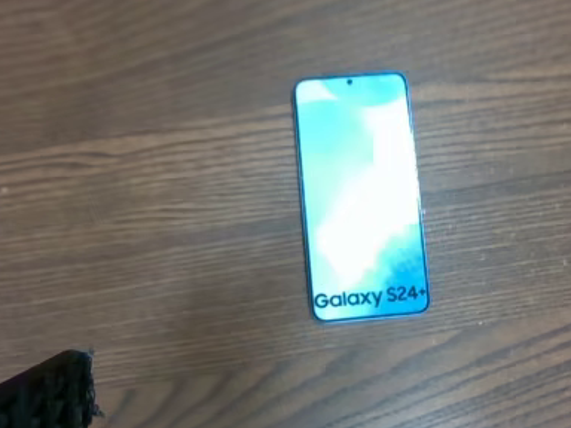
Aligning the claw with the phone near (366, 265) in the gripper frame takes 2.5 cm right and 9.7 cm down.
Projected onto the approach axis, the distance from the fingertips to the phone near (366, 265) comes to 19.0 cm.
